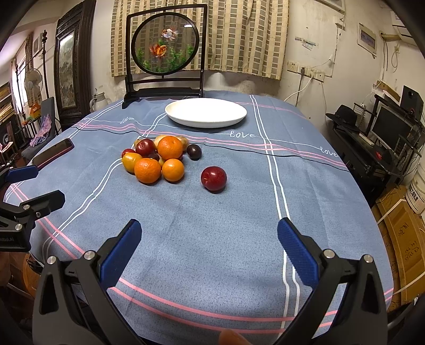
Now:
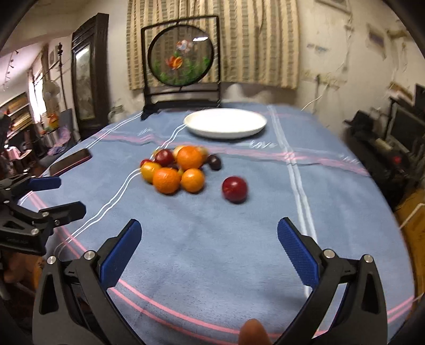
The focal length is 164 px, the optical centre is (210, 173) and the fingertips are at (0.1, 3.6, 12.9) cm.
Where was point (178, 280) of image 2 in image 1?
[162, 268]
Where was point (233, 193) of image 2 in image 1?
[212, 183]
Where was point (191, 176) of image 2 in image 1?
[172, 166]
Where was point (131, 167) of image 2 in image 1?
[113, 157]
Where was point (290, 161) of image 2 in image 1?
[268, 152]
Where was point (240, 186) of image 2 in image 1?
[220, 176]
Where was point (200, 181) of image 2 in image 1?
[181, 171]
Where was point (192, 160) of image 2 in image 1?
[172, 151]
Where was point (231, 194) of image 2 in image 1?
[210, 183]
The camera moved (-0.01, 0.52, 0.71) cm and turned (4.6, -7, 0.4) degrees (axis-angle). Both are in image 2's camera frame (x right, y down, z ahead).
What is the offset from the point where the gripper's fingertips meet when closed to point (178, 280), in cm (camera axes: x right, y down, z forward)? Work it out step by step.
In image 1: (162, 268)
Lens distortion: too large to triangulate
Depth ≈ 13.7 cm
Right of the camera ≈ -3.2 cm
Down from the camera ≈ 10.9 cm
Offset = (right, down, depth) - fingertips = (-3.2, 10.9, 13.7) - (0.1, 3.6, 12.9) = (-3.3, 7.3, 0.8) cm
Between the fingers? no
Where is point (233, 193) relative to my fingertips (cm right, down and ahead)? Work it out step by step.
In image 1: (212, 183)
Lens distortion: small
With the camera's turn undone = (212, 183) rotated by (-4.6, 7, -0.4) degrees = (232, 196)
Disparity in y = 196 - 193 = 3 px, too small to triangulate
Depth ≈ 22.7 cm
Right of the camera = (x - centre x) * depth / focal length = (233 - 210) * 22.7 / 164 = 3.2 cm
Down from the camera = (y - centre y) * depth / focal length = (193 - 173) * 22.7 / 164 = 2.8 cm
Offset = (right, down, depth) - fingertips = (3.2, 2.8, 22.7) - (0.1, 3.6, 12.9) = (3.1, -0.8, 9.8) cm
Between the fingers? no
